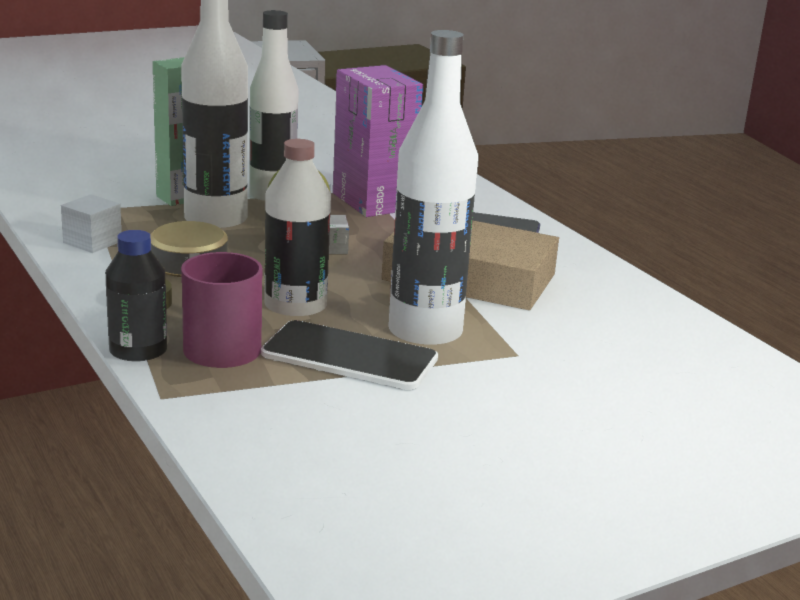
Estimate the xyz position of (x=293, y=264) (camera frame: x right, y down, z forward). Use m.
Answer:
(-0.107, -0.036, 1.235)

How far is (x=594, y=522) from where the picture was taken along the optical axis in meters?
0.961

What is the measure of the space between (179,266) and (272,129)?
0.271 metres

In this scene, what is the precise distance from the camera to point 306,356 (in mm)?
1164

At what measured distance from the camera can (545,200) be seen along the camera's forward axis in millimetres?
3744

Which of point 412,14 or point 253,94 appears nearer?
point 253,94

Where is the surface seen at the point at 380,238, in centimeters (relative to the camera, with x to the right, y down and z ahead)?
(-2.3, -7.3, 146.1)

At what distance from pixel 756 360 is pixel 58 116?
1096 mm

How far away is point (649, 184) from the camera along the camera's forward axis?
3933 millimetres

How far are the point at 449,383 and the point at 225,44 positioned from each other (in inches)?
19.65

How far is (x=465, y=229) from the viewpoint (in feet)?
3.878

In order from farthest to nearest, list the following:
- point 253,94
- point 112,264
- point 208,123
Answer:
1. point 253,94
2. point 208,123
3. point 112,264

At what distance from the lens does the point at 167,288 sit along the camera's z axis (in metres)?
1.257

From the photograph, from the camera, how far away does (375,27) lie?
12.833 ft

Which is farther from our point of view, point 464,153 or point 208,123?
point 208,123

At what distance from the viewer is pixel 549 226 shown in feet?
5.016

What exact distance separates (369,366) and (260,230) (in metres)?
0.368
